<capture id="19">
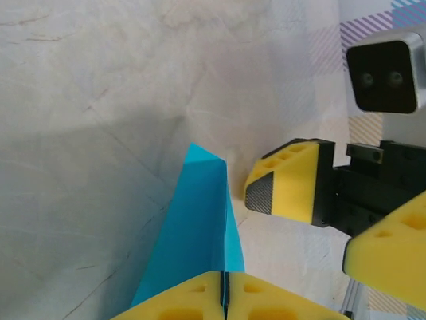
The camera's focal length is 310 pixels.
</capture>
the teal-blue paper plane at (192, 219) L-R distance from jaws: 12 mm to the left
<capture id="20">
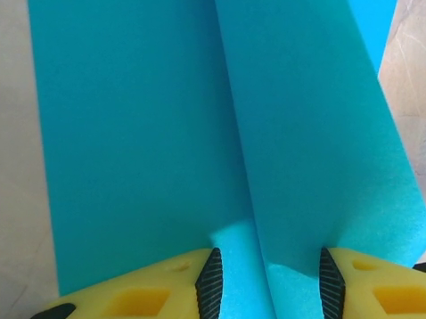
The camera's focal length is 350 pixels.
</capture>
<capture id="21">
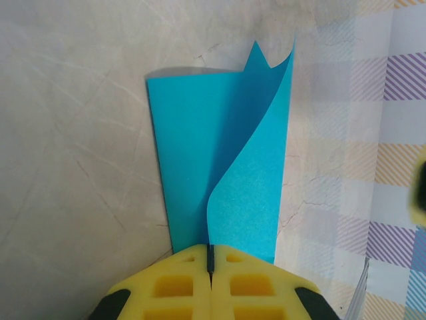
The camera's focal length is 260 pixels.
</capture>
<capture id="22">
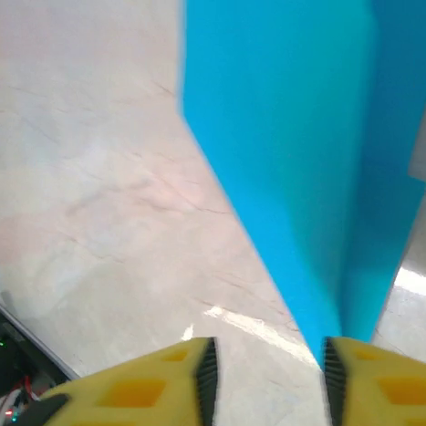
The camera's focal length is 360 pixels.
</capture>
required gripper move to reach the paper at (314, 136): 14 mm to the right / 46 mm up / 48 mm forward
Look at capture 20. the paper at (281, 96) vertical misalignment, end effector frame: 45 mm up
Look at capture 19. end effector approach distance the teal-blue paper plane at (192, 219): 27 mm
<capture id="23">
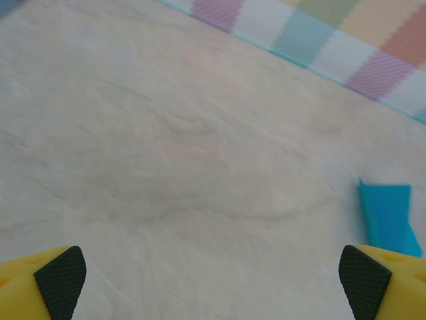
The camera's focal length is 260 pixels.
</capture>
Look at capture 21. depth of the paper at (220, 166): 92 mm
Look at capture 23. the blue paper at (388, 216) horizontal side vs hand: right
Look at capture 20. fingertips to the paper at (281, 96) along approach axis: 6 mm
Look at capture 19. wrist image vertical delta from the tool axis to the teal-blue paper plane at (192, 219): 7 mm up
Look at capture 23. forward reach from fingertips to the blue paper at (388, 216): 208 mm
